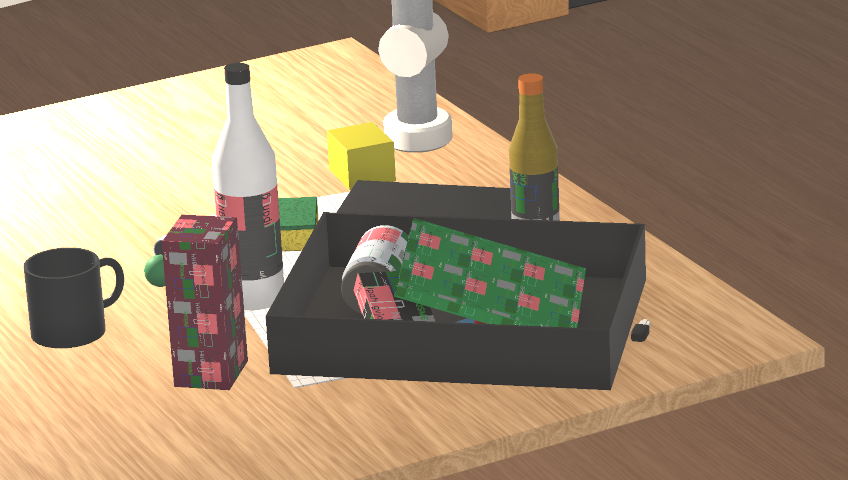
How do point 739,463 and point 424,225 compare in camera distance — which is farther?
point 739,463

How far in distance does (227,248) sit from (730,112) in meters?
3.042

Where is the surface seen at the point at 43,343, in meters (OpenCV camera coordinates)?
(-0.454, 0.123, 3.869)

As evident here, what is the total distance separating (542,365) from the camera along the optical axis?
3695 millimetres

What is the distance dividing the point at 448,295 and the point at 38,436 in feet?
1.653

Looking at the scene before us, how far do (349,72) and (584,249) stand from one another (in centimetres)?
80.6

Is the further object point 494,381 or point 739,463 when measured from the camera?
point 739,463

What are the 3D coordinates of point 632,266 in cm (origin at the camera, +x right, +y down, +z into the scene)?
(24.6, 3.1, 383.2)

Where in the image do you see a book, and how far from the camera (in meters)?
(487, 279), 3.826 meters

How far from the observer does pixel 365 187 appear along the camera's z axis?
420.8 cm

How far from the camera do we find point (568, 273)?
3.881 m

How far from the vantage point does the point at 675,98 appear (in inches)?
263.53

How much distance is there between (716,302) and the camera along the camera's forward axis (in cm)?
389.6

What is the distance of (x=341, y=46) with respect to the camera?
4.755 metres

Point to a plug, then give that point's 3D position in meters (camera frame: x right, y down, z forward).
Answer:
(640,331), at (0.254, 0.107, 3.804)

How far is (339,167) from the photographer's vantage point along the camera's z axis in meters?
4.283

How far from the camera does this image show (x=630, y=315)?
3831mm

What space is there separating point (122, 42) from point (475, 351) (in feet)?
11.700

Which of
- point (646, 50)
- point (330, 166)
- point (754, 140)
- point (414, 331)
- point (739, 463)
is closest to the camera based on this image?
point (414, 331)
